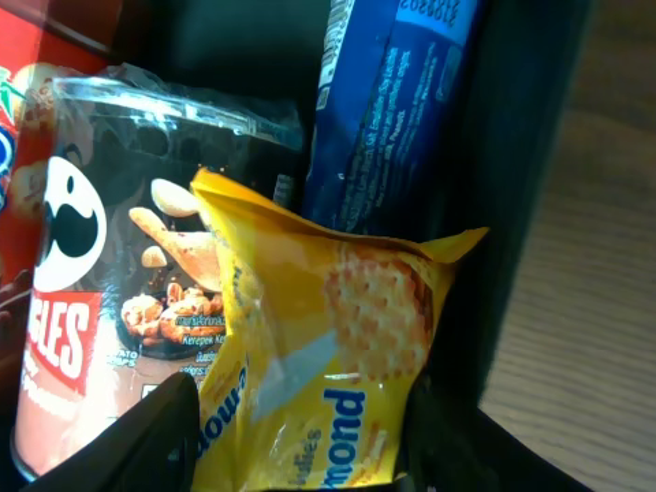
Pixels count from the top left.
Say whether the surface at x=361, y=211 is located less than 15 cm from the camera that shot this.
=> yes
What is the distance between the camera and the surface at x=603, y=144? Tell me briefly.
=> Roughly 16.3 cm.
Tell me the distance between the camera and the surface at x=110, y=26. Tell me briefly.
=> The surface at x=110, y=26 sits about 13.7 cm away.
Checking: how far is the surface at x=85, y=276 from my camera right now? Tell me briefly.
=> Depth: 10.2 cm.
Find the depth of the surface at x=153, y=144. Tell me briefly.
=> Approximately 9.8 cm.
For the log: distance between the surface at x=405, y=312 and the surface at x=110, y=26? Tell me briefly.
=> 12.9 cm
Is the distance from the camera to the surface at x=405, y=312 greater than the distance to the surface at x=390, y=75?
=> no
